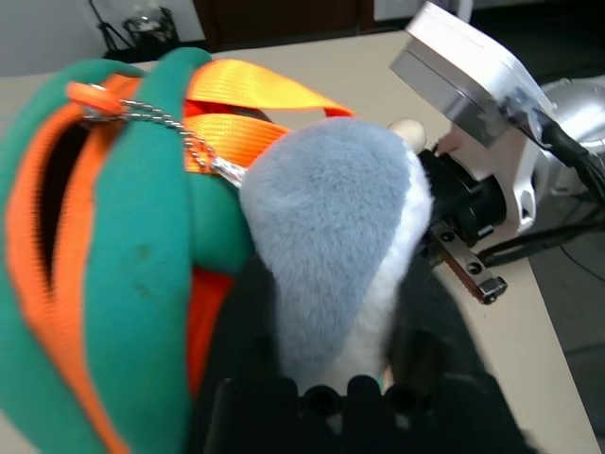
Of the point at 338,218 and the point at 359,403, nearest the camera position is the point at 359,403.
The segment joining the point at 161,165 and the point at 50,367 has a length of 2.4in.
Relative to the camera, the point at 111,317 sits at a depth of 3.6in.
